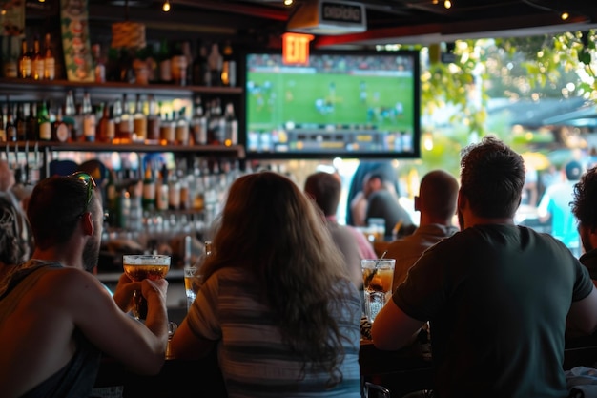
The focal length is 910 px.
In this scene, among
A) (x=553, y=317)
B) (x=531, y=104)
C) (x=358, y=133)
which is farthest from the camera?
(x=531, y=104)

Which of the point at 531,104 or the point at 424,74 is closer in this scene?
the point at 424,74

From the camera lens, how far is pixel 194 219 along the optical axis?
6973 millimetres

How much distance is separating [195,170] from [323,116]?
1.05 m

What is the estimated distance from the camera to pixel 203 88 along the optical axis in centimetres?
674

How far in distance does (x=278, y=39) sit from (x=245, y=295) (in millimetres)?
4869

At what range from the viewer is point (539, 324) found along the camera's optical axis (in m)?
2.65

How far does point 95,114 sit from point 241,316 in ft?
14.9

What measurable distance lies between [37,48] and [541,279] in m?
4.55

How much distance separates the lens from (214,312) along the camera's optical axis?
2.37 m

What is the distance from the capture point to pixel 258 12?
6.55 metres

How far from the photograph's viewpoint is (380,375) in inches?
122

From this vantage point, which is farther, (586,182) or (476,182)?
(586,182)

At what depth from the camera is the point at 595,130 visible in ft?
44.8

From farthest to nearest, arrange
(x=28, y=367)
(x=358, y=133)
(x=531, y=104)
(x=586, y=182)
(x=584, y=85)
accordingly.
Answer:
(x=531, y=104) > (x=358, y=133) > (x=584, y=85) > (x=586, y=182) > (x=28, y=367)

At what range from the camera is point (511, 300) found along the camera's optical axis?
2627mm

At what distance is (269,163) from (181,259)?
4.15ft

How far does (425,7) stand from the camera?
19.2ft

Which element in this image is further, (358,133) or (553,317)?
(358,133)

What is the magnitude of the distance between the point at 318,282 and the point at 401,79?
4898 millimetres

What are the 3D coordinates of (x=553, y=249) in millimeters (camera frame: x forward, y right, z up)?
(2711, 758, -150)

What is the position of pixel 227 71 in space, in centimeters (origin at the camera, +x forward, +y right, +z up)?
(688, -54, 96)

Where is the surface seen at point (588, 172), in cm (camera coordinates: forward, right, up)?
(342, 109, 10)
